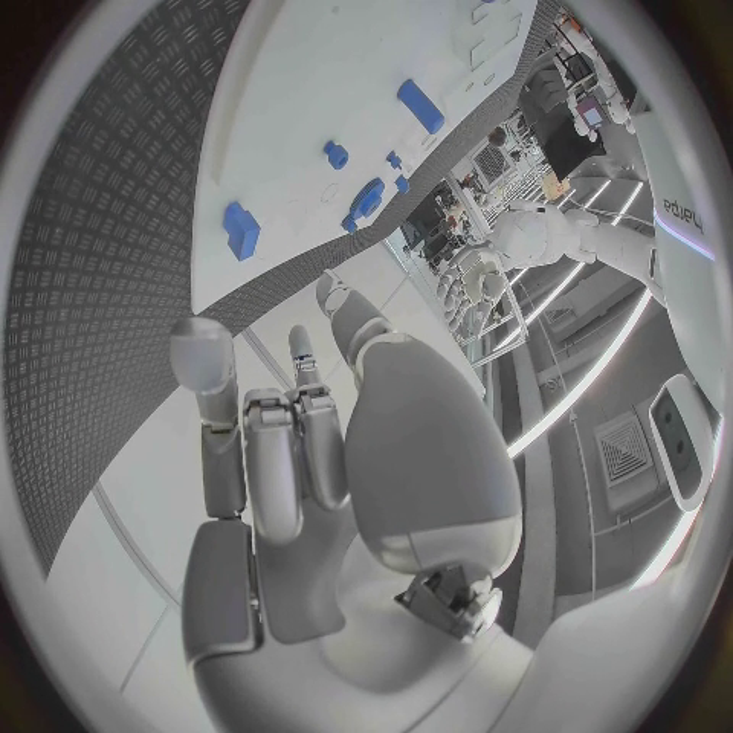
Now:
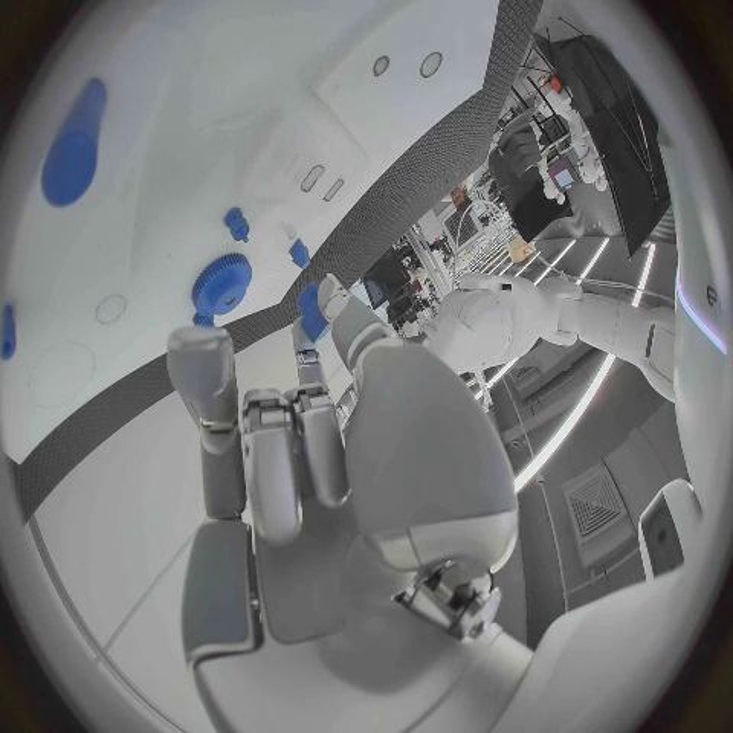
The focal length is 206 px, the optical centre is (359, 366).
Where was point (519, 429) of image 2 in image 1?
[555, 370]
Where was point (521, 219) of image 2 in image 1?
[553, 154]
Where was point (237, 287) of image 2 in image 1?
[374, 203]
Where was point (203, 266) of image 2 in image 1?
[360, 187]
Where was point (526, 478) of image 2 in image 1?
[557, 414]
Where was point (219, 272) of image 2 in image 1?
[369, 192]
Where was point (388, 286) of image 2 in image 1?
[424, 225]
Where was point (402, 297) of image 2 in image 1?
[437, 235]
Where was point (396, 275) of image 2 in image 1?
[430, 215]
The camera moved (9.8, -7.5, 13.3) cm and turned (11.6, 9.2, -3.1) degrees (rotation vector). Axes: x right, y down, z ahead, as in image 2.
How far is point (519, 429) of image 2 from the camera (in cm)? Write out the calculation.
Match in image 1: (555, 370)
Lens distortion: too large to triangulate
Depth ≈ 242.6 cm
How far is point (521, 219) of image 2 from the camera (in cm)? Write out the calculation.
Match in image 1: (553, 154)
Lens distortion: too large to triangulate
Depth ≈ 193.2 cm
